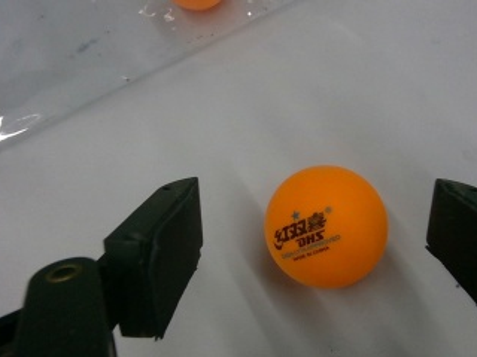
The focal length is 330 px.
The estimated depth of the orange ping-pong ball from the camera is 8.8 cm.
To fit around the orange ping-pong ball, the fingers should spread 3.7 cm.
